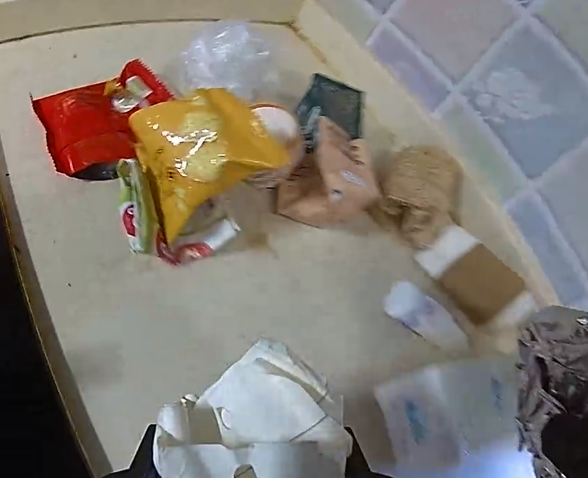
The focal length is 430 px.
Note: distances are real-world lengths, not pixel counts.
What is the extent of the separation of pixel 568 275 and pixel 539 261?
0.027 meters

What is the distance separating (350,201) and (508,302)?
0.447 feet

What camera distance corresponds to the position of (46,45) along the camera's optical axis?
0.272m

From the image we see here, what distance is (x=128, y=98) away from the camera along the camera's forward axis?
248mm

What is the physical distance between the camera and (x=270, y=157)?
7.40 inches

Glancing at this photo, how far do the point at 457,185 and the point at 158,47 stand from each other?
0.862ft

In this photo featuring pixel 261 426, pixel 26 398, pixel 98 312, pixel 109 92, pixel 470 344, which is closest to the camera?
pixel 261 426

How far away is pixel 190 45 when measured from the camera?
0.833 ft

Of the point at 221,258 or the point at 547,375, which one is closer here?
the point at 547,375

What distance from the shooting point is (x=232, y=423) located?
0.096 meters

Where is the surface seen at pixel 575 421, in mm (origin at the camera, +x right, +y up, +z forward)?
(90, -50, 105)

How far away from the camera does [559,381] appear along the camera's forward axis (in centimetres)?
11.2

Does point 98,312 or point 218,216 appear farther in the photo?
point 218,216

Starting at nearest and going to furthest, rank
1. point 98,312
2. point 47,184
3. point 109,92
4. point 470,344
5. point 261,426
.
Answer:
1. point 261,426
2. point 98,312
3. point 47,184
4. point 109,92
5. point 470,344

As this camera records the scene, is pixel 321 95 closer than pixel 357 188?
No

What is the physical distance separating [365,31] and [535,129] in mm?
179

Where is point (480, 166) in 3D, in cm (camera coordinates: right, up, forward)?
(15.1, 6.4, 32.6)

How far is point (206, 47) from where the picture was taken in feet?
0.832

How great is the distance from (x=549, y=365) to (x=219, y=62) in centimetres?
24.3

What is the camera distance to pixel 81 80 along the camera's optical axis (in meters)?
0.264

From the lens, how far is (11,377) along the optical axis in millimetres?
145

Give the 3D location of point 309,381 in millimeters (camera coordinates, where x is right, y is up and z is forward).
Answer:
(4, -37, 108)

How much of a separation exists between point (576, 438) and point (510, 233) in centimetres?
23.3
